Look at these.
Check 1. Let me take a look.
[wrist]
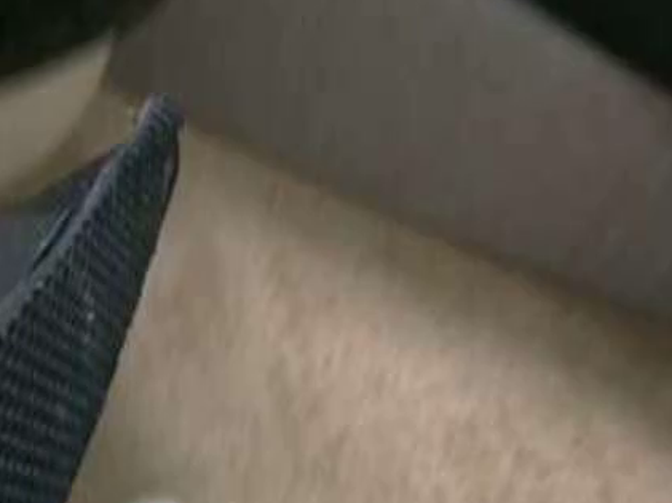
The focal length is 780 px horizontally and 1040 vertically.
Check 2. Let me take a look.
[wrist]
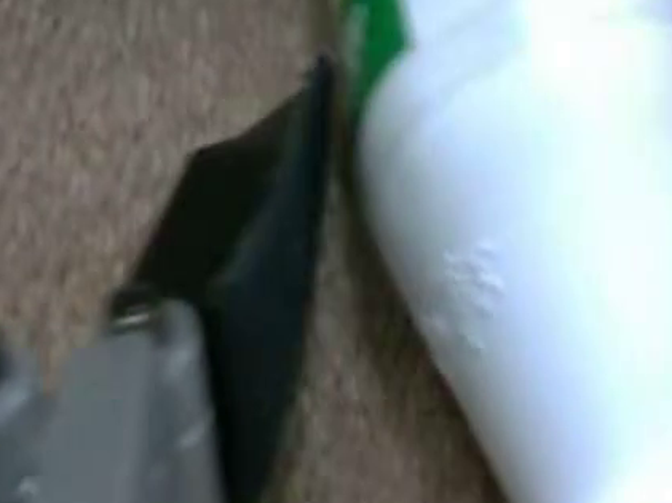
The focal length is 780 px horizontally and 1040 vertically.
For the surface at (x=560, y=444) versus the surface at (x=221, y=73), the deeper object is the surface at (x=221, y=73).
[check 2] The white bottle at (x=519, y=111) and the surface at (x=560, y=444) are 31 millimeters apart.
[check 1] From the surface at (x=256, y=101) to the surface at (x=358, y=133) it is 73 millimeters.
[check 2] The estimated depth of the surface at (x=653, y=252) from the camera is 90 millimeters.
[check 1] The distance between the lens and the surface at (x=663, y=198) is 537 millimeters.
